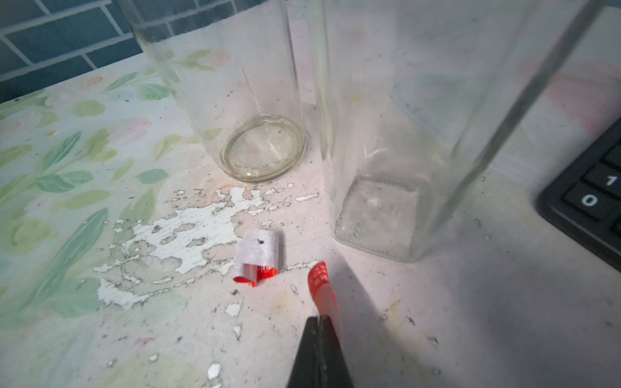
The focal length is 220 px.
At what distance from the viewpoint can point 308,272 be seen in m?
0.12

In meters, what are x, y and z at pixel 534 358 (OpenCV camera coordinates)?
(0.097, 0.065, 0.095)

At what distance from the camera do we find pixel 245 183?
16.5cm

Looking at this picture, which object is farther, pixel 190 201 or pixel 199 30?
pixel 190 201

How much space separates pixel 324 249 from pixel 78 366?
13.8 cm

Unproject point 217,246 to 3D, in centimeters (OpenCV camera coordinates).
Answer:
(-6.1, 2.7, 13.9)

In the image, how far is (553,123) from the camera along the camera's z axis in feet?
0.55

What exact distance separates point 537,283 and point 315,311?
0.374 ft

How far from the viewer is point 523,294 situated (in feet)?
0.36

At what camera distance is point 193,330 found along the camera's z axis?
4.49 inches

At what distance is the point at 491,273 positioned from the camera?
0.379 feet

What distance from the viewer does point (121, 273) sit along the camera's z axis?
0.14m

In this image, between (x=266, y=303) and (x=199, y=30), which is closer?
(x=199, y=30)

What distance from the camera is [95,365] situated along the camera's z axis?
110mm

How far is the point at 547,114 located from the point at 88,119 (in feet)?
1.42

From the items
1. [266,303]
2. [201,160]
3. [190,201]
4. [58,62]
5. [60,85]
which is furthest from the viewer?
[58,62]

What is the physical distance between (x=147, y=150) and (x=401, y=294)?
23.0cm
